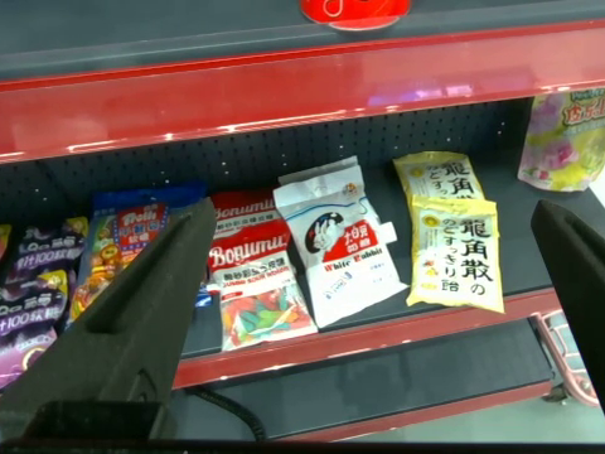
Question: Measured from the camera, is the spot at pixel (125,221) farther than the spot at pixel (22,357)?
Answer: yes

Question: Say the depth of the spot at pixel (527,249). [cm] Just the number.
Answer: 62.1

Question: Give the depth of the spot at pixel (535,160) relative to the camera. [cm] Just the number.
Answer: 65.7

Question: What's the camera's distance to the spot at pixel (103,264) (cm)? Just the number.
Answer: 61.3

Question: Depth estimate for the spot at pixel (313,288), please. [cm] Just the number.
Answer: 58.1

